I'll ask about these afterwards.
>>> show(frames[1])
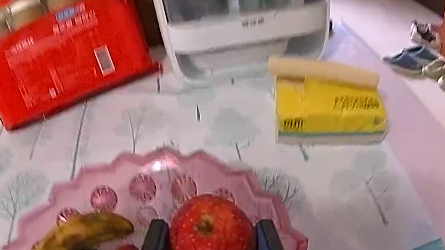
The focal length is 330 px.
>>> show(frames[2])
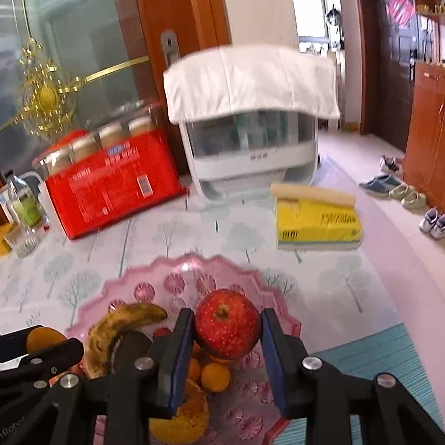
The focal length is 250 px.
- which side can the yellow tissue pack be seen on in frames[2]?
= right
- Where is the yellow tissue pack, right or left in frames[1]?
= right
